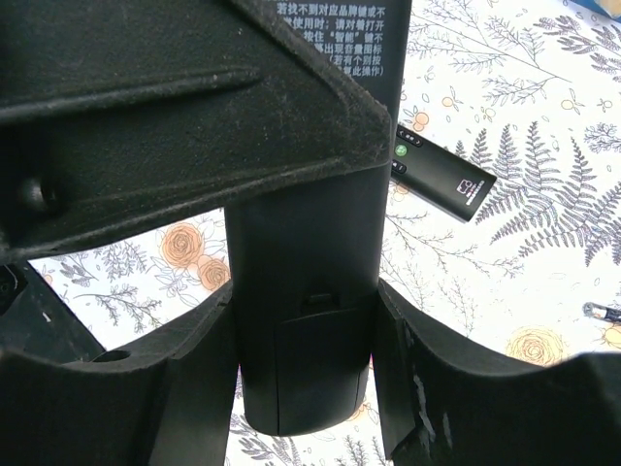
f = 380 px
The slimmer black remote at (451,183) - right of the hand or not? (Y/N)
Y.

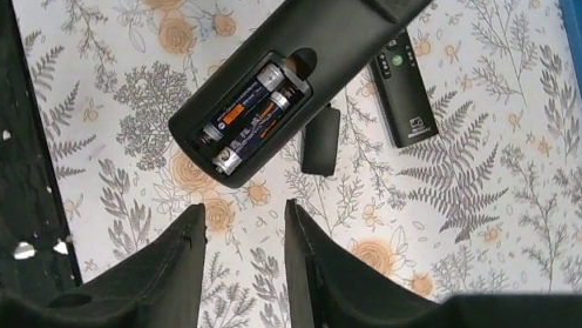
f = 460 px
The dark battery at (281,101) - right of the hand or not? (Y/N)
Y.

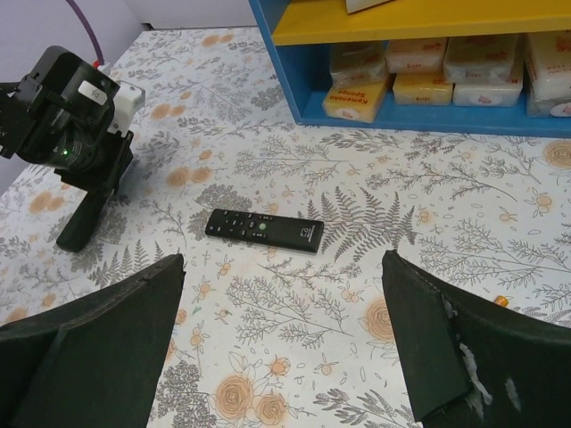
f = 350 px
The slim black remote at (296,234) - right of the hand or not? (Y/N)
Y.

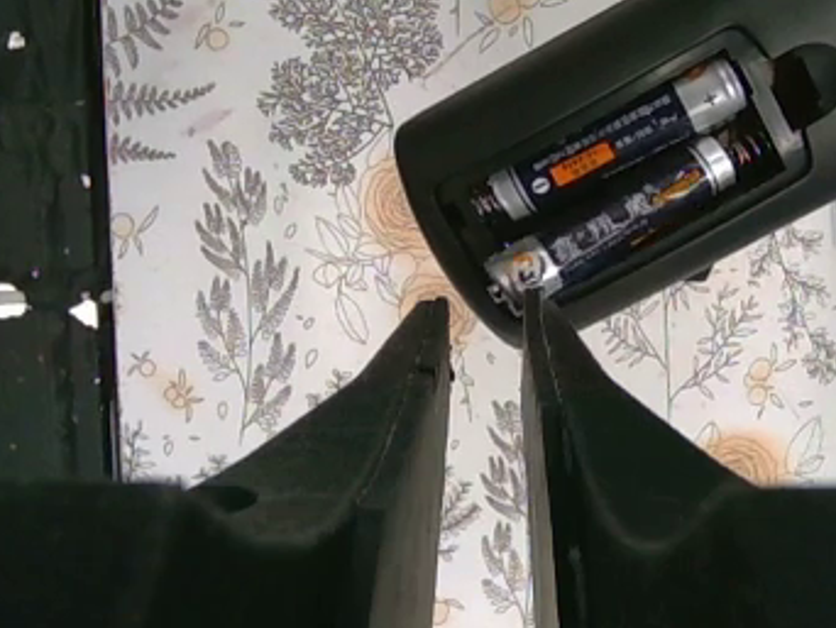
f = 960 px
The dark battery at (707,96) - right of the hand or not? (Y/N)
Y.

